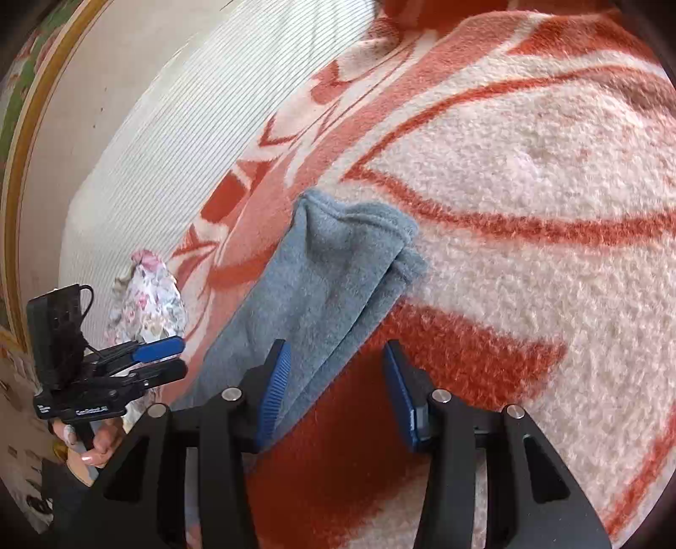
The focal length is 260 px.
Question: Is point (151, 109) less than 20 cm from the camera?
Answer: No

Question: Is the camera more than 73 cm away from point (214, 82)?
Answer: No

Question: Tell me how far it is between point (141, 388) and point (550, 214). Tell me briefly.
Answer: Point (141, 388) and point (550, 214) sit about 28.3 cm from each other.

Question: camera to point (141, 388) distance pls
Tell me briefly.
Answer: The distance from the camera to point (141, 388) is 14.8 cm.

